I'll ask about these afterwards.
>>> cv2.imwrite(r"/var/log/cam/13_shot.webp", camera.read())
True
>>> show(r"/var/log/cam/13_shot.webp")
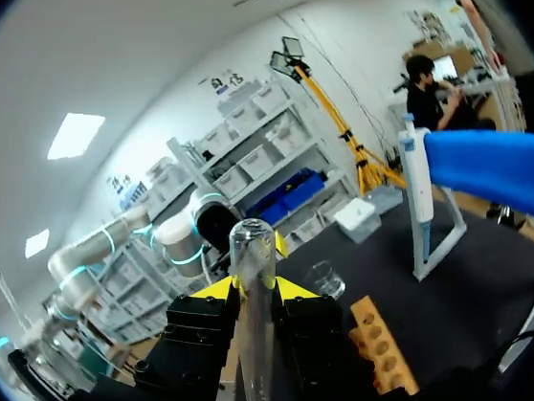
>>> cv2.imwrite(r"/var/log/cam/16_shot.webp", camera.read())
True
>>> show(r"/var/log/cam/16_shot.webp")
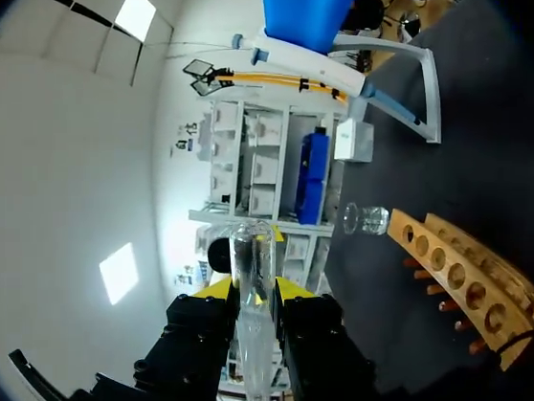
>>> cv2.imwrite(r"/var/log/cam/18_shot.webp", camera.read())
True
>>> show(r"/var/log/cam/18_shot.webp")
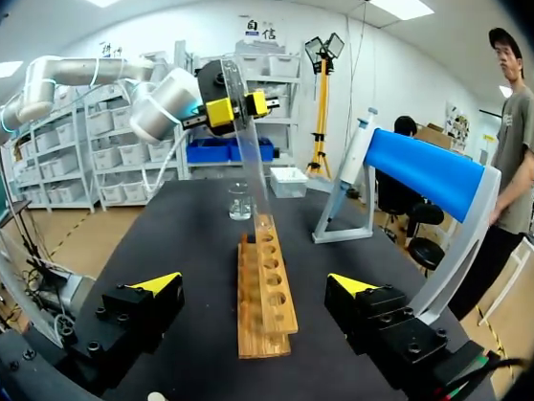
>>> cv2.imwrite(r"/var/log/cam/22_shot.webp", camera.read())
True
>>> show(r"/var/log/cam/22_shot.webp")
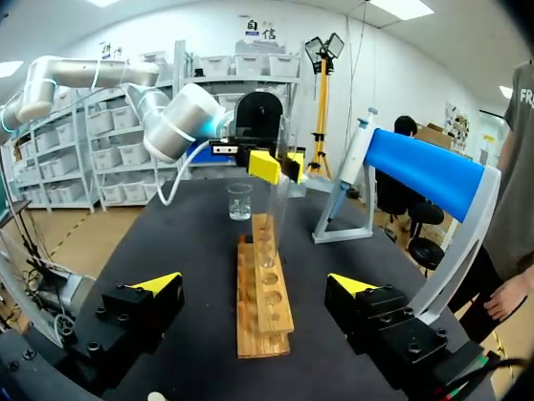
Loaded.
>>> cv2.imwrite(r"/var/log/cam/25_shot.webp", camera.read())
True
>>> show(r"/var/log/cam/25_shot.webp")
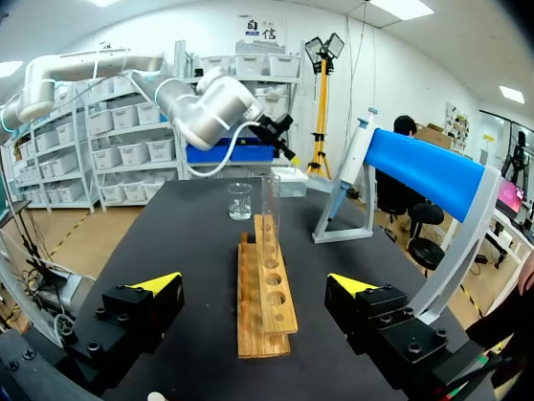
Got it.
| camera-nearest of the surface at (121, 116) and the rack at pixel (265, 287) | the rack at pixel (265, 287) |
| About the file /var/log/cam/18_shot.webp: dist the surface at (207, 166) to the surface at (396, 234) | 7 feet |
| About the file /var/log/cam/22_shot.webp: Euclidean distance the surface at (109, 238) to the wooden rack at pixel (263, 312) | 7 feet |
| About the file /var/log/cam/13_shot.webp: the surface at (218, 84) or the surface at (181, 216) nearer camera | the surface at (181, 216) |
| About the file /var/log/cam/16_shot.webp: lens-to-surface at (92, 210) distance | 5 feet |
